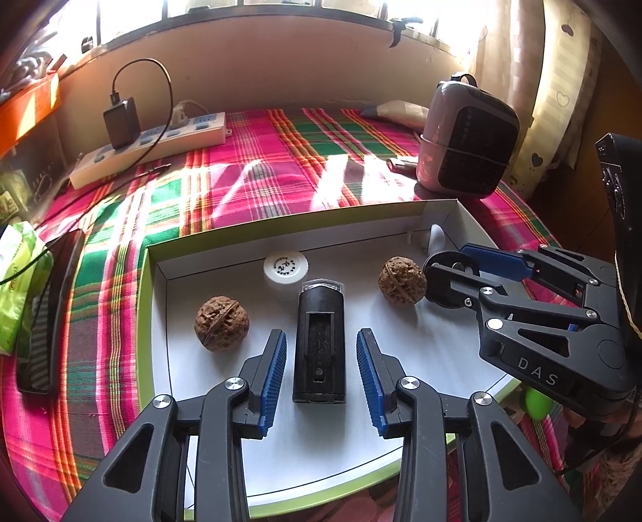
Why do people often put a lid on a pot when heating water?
A lid keeps the heat in, so the water boils sooner.
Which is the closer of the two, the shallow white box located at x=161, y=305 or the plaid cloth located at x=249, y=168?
the shallow white box
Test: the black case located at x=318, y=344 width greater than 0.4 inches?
yes
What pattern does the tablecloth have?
A multicoloured plaid check
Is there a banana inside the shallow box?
No, there is no banana in the box.
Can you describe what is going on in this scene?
Black gripper jaws with blue pads reach over a shallow white box holding two walnuts, a small black device and a round white item. The box sits on a colourful cloth near a bright window, with a power strip and other things around it. Another black gripper reaches in from the right.
